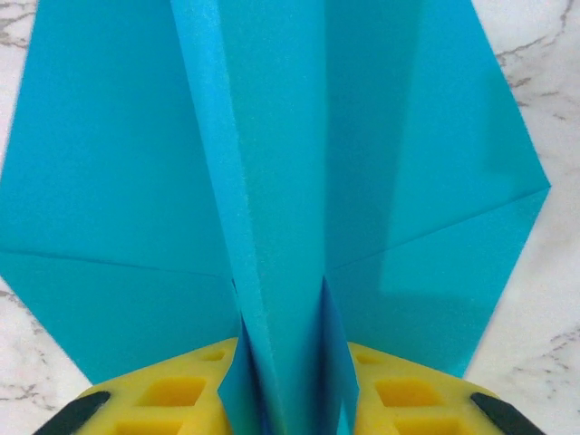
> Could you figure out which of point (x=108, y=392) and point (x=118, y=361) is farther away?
My answer is point (x=118, y=361).
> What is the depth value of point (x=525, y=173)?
3.5 inches, roughly.
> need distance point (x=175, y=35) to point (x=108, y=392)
Roughly 3.5 inches.
